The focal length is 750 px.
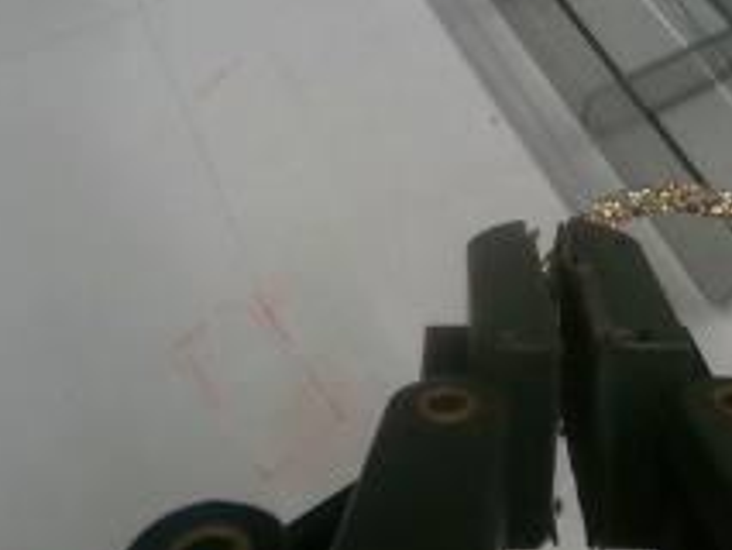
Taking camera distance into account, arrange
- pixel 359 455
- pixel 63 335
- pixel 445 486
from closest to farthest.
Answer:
1. pixel 445 486
2. pixel 359 455
3. pixel 63 335

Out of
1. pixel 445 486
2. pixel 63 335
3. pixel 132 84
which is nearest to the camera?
pixel 445 486

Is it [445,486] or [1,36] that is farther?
[1,36]

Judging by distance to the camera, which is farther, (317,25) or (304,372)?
(317,25)

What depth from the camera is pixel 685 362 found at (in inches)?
2.85

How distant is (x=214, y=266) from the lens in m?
0.210

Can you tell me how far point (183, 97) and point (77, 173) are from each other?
3.7 cm

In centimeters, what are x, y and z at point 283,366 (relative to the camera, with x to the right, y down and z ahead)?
(-2.0, 2.3, 19.6)

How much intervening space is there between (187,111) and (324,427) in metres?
0.105

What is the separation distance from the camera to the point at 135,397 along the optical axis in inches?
7.83

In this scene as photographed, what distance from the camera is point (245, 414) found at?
19.3 centimetres

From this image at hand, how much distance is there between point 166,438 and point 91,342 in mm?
34

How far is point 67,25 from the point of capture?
0.249 metres

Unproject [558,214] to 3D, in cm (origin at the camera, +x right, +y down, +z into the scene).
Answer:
(5.3, -1.7, 20.0)

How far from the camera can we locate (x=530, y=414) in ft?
0.255

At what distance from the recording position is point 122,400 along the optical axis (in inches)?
7.85

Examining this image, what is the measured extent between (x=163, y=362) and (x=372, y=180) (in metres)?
0.073

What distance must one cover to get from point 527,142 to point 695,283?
62 millimetres

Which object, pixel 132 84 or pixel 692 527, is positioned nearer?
pixel 692 527

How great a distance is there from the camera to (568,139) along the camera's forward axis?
20.9 centimetres

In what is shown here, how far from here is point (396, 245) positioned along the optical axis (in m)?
0.204

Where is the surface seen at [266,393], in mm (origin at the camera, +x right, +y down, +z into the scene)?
(-24, 29, 194)
